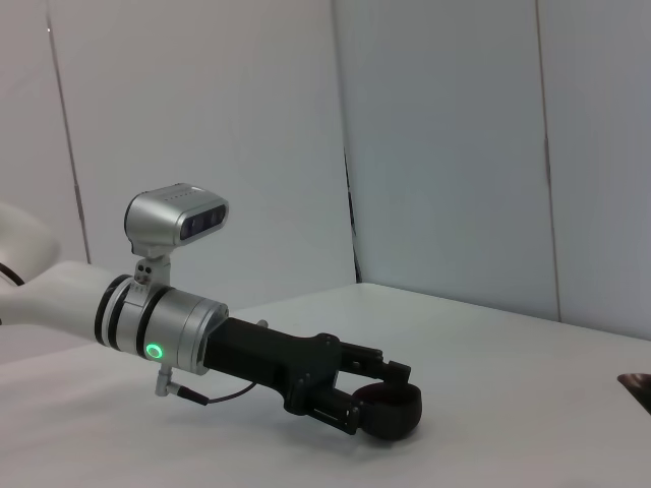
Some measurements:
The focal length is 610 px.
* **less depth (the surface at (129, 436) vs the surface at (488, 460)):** The surface at (488, 460)
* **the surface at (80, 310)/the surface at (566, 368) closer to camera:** The surface at (80, 310)
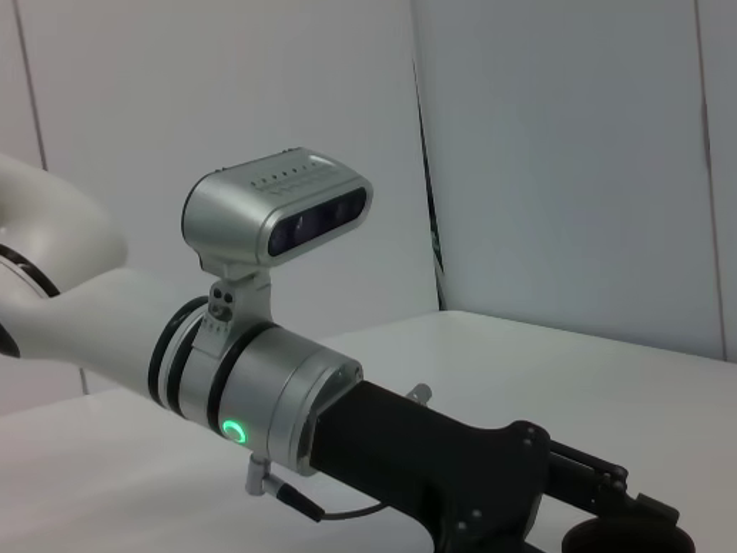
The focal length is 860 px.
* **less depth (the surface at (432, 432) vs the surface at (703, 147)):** The surface at (432, 432)
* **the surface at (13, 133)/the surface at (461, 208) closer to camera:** The surface at (13, 133)
